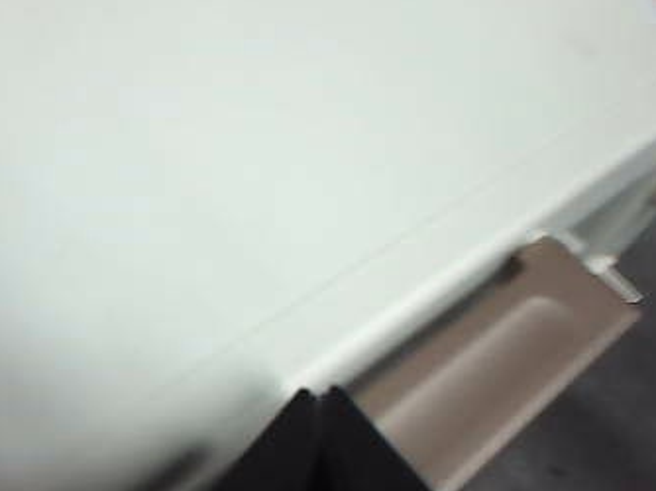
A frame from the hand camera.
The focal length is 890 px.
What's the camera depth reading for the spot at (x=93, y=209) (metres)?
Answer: about 0.156 m
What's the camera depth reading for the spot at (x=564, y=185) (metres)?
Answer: about 0.190 m
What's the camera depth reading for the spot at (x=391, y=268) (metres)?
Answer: about 0.164 m
